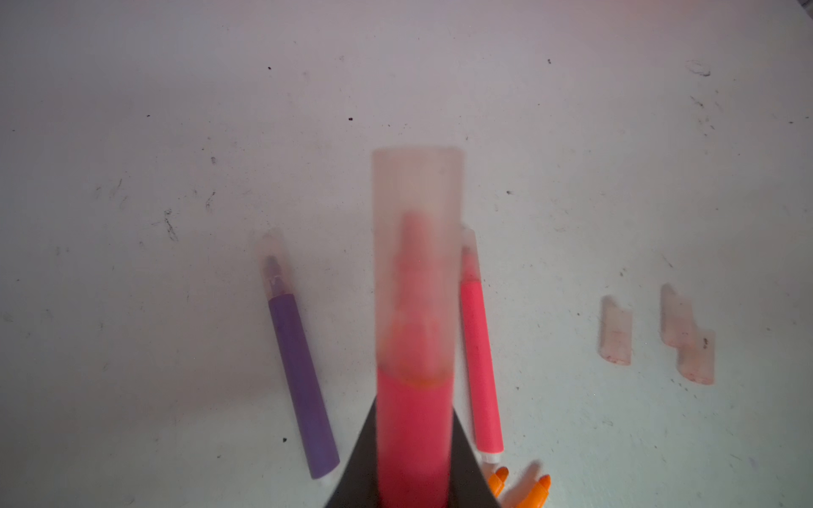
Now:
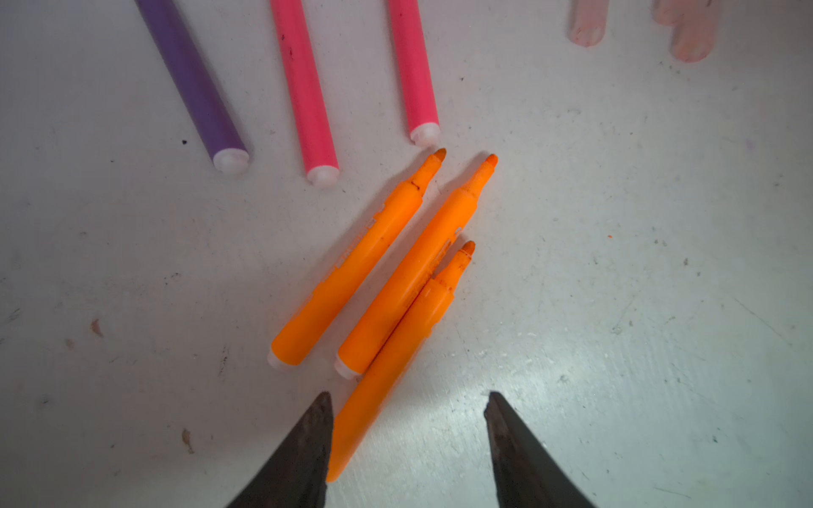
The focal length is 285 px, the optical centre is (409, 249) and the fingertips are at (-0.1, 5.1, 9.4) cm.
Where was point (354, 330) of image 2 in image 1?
out of view
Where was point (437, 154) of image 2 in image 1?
[499, 474]
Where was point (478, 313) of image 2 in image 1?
out of view
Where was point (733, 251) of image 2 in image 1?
out of view
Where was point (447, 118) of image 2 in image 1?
[506, 428]
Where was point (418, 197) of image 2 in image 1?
out of view
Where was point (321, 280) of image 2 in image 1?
out of view
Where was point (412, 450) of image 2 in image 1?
out of view
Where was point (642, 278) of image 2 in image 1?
out of view
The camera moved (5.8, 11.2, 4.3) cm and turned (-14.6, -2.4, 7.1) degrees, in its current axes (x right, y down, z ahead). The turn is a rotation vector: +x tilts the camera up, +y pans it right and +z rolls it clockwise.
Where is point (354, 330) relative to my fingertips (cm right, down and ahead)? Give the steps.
Match in image 1: out of view, so can't triangulate
Depth ≈ 13.1 cm
Right of the camera ≈ -2.6 cm
Down from the camera ≈ 3.5 cm
From the fingertips = (right, down, depth) − fingertips = (-2.6, 3.5, 13.1) − (-0.1, 5.1, 9.4) = (-2.5, -1.6, 3.7) cm
Between the fingers? no
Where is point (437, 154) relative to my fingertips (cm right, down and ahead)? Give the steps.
Match in image 1: (499, 474)
Lens distortion: small, but non-square pixels can throw off triangulation
Depth ≈ 13.9 cm
Right of the camera ≈ 1.3 cm
Down from the camera ≈ -4.3 cm
From the fingertips = (right, down, depth) − fingertips = (1.3, -4.3, 13.9) − (-0.1, 5.1, 9.4) = (1.4, -9.4, 4.5) cm
Between the fingers? no
